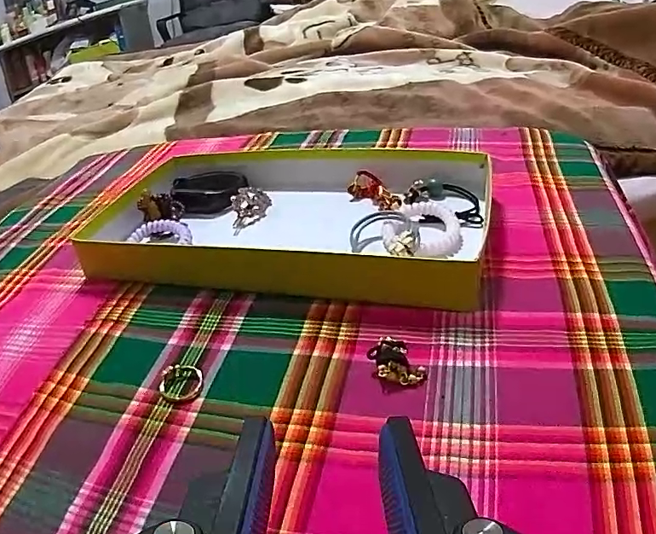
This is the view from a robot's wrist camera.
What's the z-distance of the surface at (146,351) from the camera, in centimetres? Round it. 29 centimetres.
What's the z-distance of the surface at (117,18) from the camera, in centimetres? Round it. 224 centimetres.
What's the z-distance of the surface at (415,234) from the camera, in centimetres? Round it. 33 centimetres.
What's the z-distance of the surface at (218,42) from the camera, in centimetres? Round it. 137 centimetres.
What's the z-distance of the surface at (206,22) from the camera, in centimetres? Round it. 241 centimetres.
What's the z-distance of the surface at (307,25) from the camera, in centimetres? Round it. 141 centimetres.
